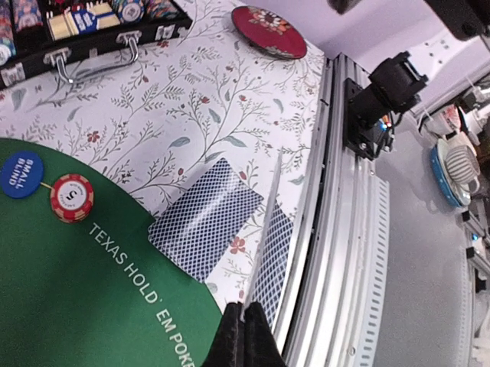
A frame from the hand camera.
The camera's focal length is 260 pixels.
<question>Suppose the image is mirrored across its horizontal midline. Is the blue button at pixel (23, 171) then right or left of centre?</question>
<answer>Left</answer>
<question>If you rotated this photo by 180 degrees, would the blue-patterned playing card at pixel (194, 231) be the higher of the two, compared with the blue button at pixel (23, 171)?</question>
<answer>Yes</answer>
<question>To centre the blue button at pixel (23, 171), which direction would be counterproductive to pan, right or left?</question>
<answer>Right</answer>
